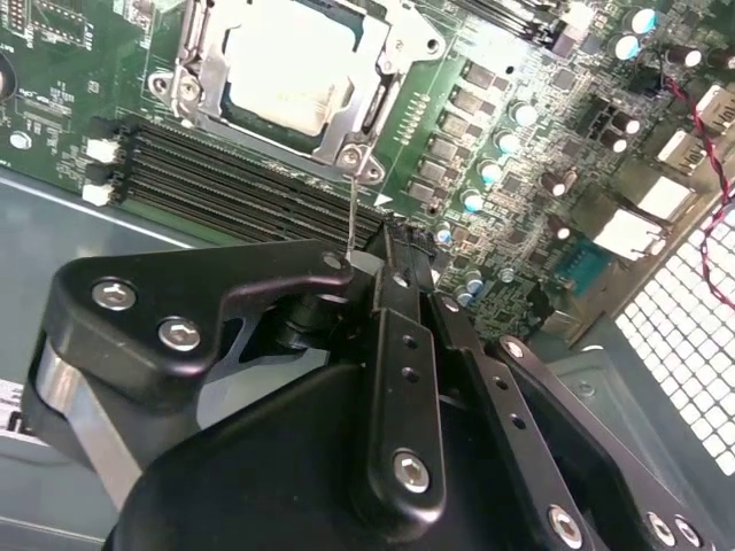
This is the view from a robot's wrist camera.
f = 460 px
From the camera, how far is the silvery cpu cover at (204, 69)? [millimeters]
173 mm

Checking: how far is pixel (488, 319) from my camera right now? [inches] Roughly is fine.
10 in

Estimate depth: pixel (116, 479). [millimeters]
63 mm

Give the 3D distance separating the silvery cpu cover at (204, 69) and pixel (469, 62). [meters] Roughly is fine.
0.10 m

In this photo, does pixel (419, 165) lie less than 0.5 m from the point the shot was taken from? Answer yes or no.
yes

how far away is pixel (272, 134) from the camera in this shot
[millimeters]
190 mm

